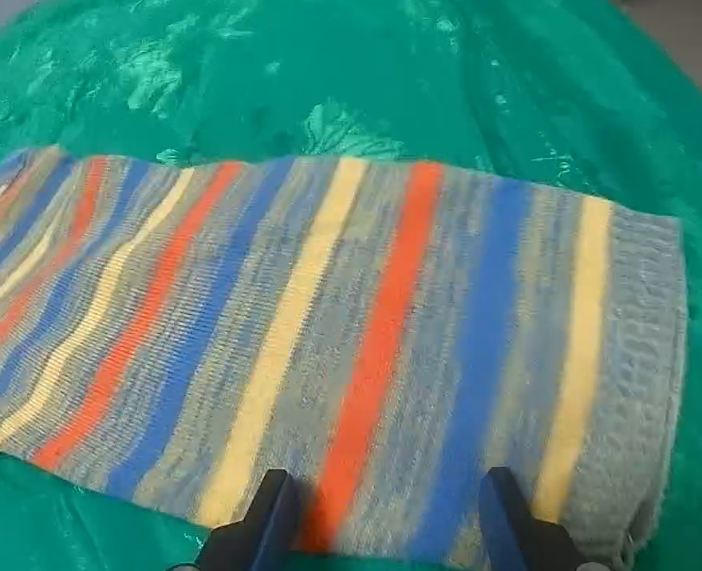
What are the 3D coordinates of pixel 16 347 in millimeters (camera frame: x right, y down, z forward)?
(-138, 20, 167)

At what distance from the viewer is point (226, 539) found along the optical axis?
8.1cm

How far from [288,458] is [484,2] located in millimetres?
242

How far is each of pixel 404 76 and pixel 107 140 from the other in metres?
0.159

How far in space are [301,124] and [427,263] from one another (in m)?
0.085

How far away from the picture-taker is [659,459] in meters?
0.094

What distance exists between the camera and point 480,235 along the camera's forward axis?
13.8cm

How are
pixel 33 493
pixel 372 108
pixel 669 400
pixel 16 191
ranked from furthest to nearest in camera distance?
pixel 16 191 → pixel 372 108 → pixel 33 493 → pixel 669 400

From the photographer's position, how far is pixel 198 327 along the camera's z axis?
0.144 m

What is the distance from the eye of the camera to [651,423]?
0.099 meters

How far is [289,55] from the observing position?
216 mm

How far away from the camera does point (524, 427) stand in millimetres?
107

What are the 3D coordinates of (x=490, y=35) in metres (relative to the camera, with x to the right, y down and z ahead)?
(0.061, -0.118, 0.201)

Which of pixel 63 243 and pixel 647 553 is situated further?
pixel 63 243

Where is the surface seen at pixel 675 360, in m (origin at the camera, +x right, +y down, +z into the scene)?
(0.084, 0.017, 0.107)

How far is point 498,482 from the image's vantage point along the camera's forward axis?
3.71 inches

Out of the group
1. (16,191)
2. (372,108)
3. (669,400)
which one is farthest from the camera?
(16,191)

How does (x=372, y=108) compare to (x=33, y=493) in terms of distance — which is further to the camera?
(x=372, y=108)

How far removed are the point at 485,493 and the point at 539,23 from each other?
23.3cm

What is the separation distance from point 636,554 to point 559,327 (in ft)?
0.197

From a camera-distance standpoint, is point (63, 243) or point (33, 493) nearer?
point (33, 493)

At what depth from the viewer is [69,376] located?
0.149 metres

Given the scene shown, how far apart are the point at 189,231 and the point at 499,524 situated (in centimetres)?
13.7
